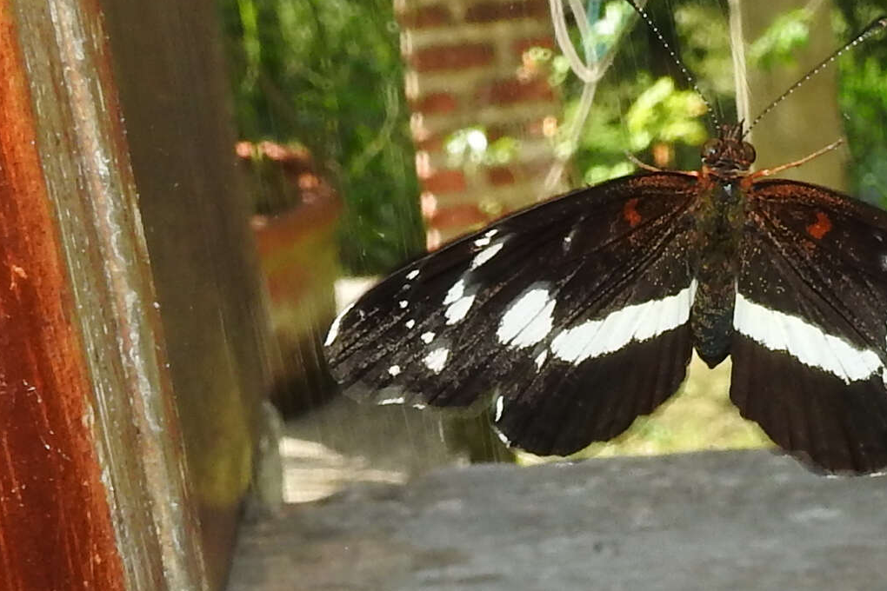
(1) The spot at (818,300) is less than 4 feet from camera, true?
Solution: No.
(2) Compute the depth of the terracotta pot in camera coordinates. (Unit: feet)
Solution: 8.7 feet.
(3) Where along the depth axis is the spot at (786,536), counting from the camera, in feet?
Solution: 6.9 feet.
